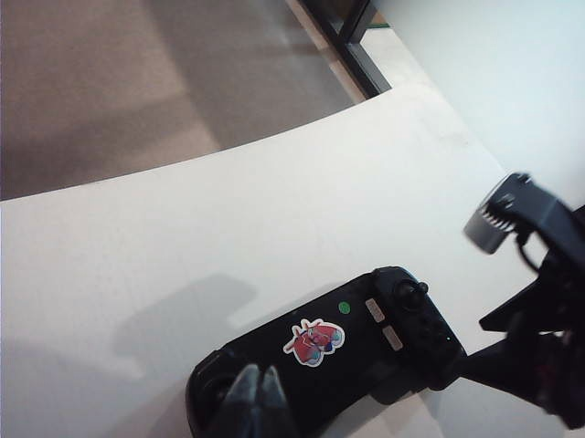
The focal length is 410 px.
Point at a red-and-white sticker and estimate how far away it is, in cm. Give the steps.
Location: (315, 340)
Edges: (304, 365), (324, 320)
Size in the image = sqrt((324 - 304)^2 + (365 - 320)^2) = 49 px
Physical size: about 3.8 cm
Depth = focal length * physical size / size in the image = 410 * 3.8 / 49 = 31.8 cm
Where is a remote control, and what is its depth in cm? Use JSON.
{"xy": [329, 366], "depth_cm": 30.6}
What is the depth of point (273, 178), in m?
0.42
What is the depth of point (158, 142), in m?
1.26
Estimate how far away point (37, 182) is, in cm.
107.7
